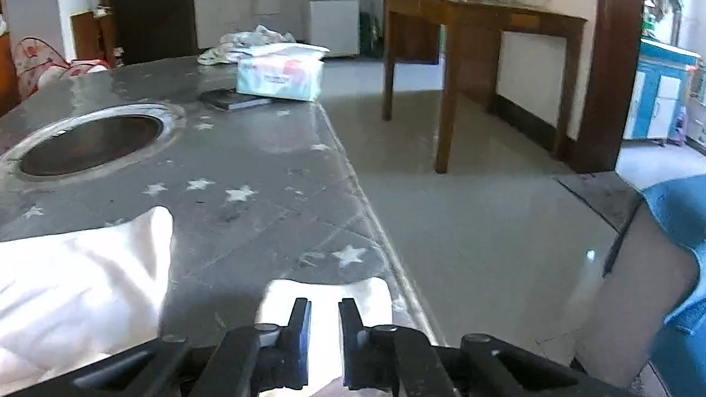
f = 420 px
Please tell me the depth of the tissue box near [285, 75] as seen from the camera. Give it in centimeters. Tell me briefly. From the viewpoint of this photo, the tissue box near [285, 75] is 61.5 cm away.
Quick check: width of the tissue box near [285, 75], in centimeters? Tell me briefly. A gripper closing on the tissue box near [285, 75] needs an opening of about 7.6 cm.
